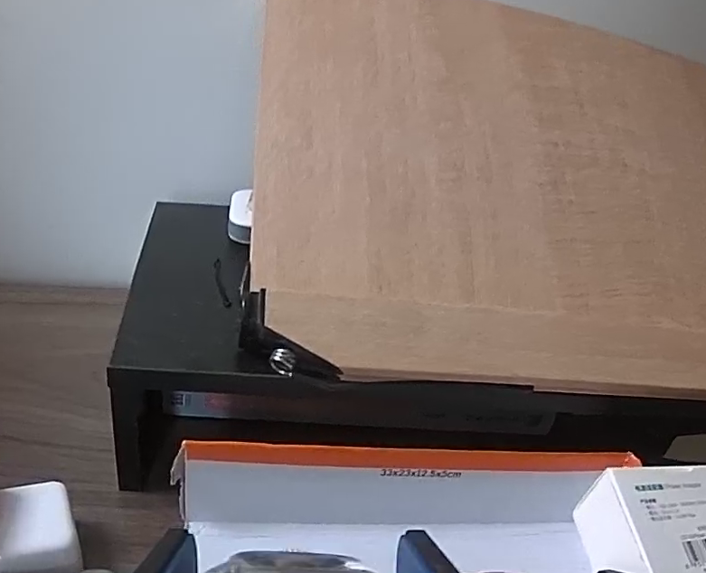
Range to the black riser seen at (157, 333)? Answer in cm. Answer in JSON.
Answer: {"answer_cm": 30.0}
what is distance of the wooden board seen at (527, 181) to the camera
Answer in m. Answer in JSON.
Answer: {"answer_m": 0.361}
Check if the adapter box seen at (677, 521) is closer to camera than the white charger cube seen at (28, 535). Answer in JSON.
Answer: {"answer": true}
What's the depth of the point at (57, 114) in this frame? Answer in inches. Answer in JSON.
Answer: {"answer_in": 16.7}
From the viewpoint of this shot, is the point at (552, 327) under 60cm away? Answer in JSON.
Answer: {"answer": true}
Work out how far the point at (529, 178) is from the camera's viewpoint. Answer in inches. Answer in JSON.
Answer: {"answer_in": 14.3}
